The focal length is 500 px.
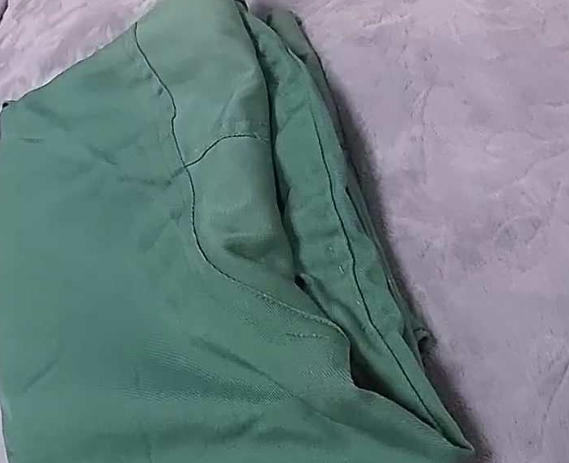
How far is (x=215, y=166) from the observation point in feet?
0.657

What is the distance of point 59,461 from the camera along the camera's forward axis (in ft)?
0.667

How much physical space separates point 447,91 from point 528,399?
123mm

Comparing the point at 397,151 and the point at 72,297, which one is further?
the point at 72,297

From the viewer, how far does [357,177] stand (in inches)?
8.11

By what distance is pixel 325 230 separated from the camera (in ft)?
0.597

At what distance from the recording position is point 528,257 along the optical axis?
151 mm

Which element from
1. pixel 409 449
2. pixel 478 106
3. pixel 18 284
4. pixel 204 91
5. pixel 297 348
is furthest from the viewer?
pixel 18 284

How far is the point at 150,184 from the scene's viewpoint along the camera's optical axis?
227 mm

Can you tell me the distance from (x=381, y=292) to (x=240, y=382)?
5.8 centimetres

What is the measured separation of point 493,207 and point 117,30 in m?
0.329

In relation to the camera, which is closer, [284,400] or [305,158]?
[284,400]

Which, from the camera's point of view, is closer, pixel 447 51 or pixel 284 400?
pixel 284 400

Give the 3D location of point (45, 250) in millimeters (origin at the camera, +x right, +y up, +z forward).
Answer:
(-131, -3, 255)

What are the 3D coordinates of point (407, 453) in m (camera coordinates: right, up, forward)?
(0.036, -0.064, 0.132)

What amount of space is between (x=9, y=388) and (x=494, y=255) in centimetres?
24.9

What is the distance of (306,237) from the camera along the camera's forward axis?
0.184 meters

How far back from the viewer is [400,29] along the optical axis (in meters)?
0.215

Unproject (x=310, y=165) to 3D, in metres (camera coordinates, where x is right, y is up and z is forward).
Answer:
(0.010, 0.026, 0.194)

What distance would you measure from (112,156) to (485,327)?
0.637 ft

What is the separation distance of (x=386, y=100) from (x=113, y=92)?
14.7 cm

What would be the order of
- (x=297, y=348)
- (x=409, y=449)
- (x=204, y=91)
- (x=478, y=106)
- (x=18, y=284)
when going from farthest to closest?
1. (x=18, y=284)
2. (x=204, y=91)
3. (x=478, y=106)
4. (x=297, y=348)
5. (x=409, y=449)

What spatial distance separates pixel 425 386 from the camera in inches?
5.59
